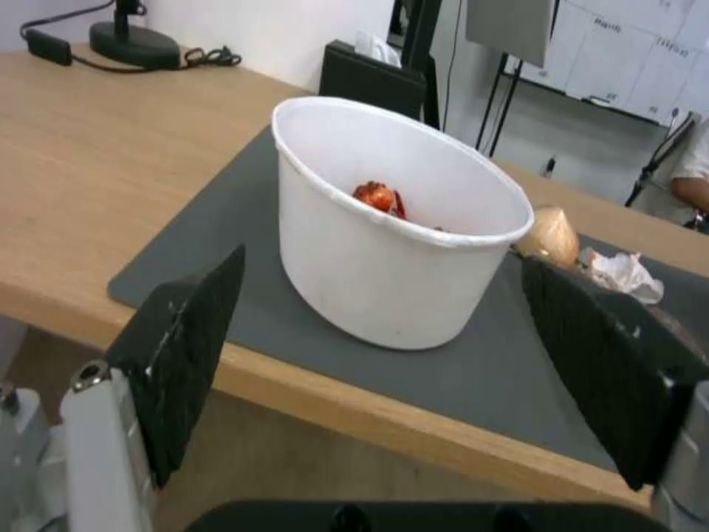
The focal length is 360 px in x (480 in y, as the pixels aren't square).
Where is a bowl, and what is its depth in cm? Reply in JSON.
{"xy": [392, 221], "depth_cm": 23.0}
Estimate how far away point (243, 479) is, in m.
1.049
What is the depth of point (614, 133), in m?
2.756
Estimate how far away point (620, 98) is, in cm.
253.6
